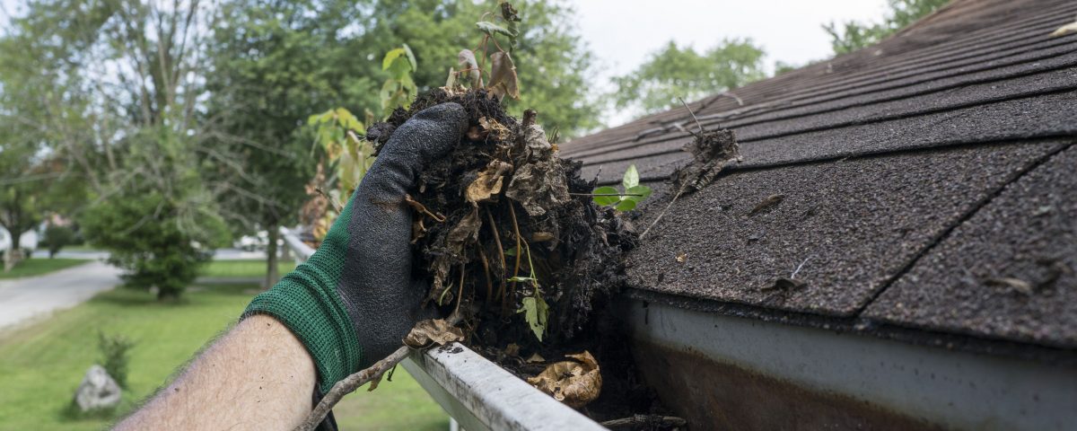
How long is the clump of wet leaves physically? Use cm.
Probably 22.2 cm.
Quick check: width of the glove cuff? Use cm.
Somewhere near 7.6 cm.
camera to the clump of wet leaves distance pls
Use cm.
It's about 53.1 cm away.
In the actual world, the glove cuff near (314, 316) is how far from the green and black work glove near (364, 259)? Use cm.
My estimate is 4.7 cm.
